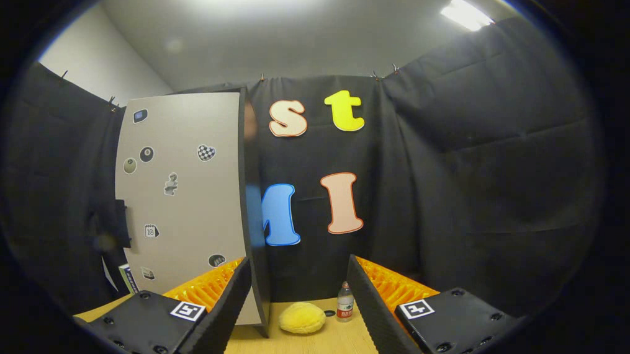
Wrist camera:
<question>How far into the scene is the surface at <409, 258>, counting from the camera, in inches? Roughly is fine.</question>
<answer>approximately 30 inches</answer>
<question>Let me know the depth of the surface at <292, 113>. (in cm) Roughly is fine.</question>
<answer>approximately 79 centimeters</answer>
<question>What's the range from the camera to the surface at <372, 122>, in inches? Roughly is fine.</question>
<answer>approximately 33 inches</answer>
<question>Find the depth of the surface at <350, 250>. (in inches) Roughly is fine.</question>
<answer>approximately 30 inches</answer>
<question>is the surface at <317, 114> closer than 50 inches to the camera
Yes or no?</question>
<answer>yes</answer>
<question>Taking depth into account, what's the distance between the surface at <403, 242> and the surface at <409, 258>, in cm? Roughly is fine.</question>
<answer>approximately 10 centimeters</answer>
